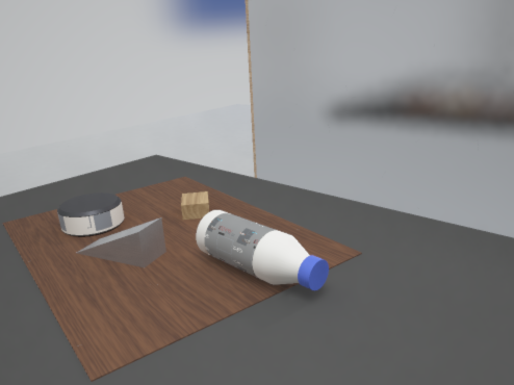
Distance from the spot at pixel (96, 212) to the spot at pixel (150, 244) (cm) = 12 centimetres
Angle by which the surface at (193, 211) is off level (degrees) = 90°
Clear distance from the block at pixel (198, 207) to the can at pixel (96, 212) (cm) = 8 centimetres
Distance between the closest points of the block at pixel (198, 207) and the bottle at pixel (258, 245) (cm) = 10 centimetres
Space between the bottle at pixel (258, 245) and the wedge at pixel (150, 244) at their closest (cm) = 5 centimetres
